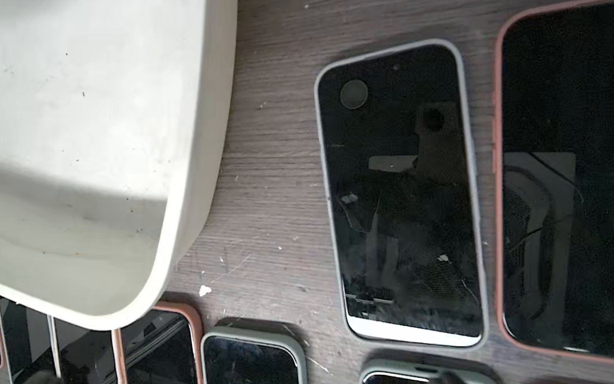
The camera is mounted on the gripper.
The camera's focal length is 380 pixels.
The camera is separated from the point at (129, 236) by 0.281 meters.
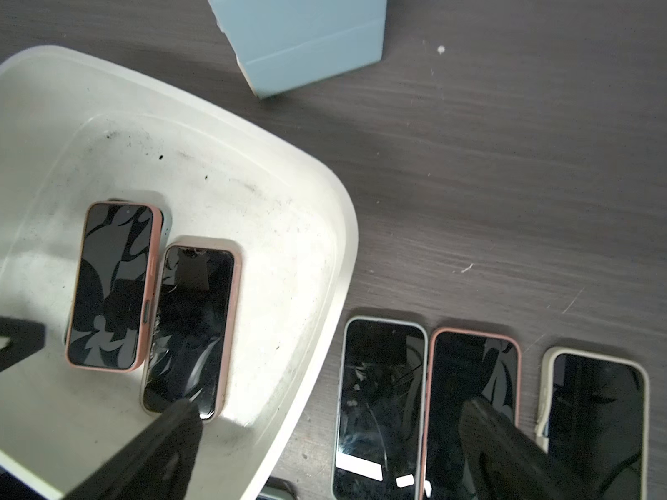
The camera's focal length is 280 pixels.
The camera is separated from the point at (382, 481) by 0.235 meters.
